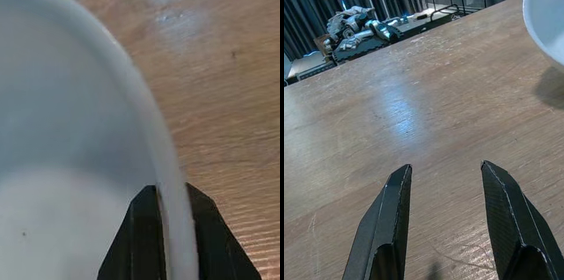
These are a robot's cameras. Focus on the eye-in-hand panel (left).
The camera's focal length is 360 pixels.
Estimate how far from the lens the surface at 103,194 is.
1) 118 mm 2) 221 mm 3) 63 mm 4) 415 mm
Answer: 1
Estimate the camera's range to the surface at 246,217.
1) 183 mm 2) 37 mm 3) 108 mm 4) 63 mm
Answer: 1
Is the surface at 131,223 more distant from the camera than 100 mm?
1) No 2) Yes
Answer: 1
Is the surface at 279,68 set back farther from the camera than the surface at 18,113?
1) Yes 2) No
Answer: 1
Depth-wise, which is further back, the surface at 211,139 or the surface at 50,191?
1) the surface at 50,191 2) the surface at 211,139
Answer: 2
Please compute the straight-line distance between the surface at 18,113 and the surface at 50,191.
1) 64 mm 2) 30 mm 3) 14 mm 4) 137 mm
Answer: 2
